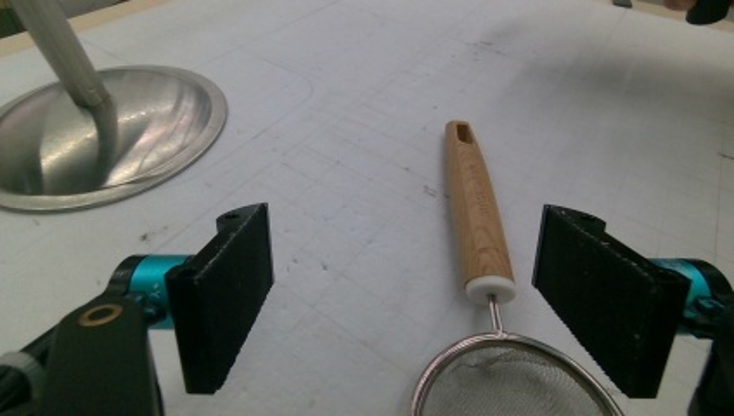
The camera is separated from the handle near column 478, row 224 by 7 inches.
